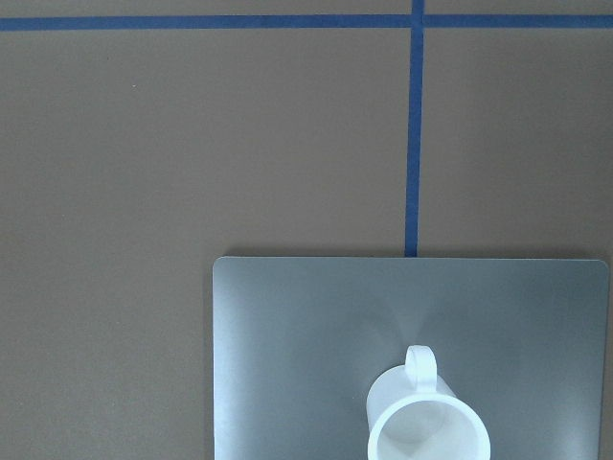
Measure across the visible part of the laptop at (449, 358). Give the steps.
Physical size: about 30.7 cm
Edge pixels: (213, 358), (603, 358)
Size in the image = 603 - 213 = 390 px
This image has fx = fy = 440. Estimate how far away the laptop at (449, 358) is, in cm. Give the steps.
Depth = focal length * physical size / size in the image = 440 * 30.7 / 390 = 34.6 cm
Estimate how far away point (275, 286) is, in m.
0.351
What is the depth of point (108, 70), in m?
0.354
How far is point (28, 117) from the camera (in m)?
0.360
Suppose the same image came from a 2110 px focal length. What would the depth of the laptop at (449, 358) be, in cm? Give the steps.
Depth = focal length * physical size / size in the image = 2110 * 30.7 / 390 = 166.1 cm
